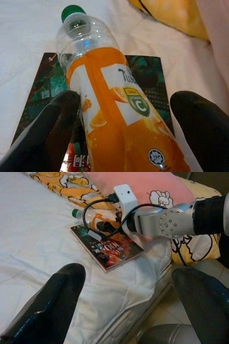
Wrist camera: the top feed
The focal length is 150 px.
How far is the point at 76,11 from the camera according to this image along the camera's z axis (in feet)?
0.488

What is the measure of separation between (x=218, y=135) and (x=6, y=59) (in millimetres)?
221

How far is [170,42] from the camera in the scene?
0.204 m

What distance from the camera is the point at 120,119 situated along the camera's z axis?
0.082 m

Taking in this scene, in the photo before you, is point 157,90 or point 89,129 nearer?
point 89,129

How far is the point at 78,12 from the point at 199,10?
0.129m

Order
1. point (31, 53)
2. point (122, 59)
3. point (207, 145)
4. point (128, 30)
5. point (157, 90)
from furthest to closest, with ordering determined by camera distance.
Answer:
point (128, 30), point (31, 53), point (157, 90), point (122, 59), point (207, 145)

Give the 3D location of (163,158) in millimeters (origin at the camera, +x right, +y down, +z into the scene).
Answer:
(24, 36, 71)

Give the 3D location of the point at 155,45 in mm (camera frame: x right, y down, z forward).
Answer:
(56, -54, 201)

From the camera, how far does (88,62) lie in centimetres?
11.1

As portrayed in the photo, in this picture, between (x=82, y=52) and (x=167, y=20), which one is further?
(x=167, y=20)

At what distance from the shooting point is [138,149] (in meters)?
0.071

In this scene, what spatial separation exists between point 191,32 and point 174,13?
1.38 inches

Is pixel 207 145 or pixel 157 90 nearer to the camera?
pixel 207 145

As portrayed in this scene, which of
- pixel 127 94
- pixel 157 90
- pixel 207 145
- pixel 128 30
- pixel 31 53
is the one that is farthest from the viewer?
pixel 128 30

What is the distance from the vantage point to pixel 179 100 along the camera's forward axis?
91 mm

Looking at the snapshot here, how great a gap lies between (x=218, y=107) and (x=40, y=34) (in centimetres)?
22.4

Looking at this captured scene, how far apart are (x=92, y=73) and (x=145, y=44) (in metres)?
0.124

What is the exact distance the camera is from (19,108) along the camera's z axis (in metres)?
0.144

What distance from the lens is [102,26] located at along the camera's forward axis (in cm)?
14.2

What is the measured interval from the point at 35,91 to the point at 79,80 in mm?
65

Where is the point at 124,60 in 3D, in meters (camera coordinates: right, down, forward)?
(0.009, -0.020, 0.123)

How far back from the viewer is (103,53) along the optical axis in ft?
0.375
